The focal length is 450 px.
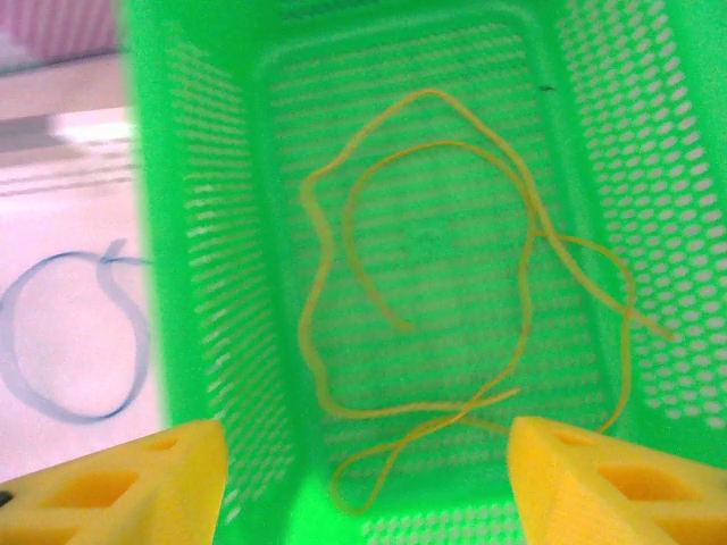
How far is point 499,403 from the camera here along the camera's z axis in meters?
0.266

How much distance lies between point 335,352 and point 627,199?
0.188 meters

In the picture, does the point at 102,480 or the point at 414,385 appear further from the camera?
the point at 414,385

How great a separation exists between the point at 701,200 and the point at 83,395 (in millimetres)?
365

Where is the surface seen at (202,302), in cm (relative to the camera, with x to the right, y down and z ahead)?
(-7.1, 1.3, 20.5)

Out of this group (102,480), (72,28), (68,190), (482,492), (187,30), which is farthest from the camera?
(72,28)

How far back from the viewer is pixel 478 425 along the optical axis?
26.2cm

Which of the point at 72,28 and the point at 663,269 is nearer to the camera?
the point at 663,269

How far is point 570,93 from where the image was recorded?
0.274 meters

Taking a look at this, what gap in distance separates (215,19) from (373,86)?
104 mm

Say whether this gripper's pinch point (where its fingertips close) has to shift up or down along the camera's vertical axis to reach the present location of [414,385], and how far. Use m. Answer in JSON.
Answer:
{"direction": "down", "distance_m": 0.033}

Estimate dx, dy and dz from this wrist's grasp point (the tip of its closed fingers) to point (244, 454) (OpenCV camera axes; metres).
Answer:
(-0.056, 0.052, 0.122)

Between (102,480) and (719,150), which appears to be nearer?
(102,480)

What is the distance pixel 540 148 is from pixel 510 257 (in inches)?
2.82

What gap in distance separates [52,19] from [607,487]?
40.0 centimetres

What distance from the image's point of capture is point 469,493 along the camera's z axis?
0.852 ft

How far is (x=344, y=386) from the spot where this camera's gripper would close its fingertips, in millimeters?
184

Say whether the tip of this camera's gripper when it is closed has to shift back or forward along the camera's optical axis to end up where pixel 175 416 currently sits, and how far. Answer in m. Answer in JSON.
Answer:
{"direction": "forward", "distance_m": 0.094}

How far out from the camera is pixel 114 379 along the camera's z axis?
290 mm

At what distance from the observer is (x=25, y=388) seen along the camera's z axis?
294 millimetres

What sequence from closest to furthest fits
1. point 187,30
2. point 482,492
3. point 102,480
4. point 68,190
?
point 102,480 < point 187,30 < point 482,492 < point 68,190

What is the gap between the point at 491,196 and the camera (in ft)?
0.914

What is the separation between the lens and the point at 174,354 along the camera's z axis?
7.52 inches

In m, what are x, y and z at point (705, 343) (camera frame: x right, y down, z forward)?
(0.163, 0.032, 0.207)

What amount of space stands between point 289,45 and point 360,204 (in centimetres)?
11.6

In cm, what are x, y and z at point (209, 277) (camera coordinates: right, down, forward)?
(-7.1, 0.2, 21.4)

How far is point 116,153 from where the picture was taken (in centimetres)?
25.1
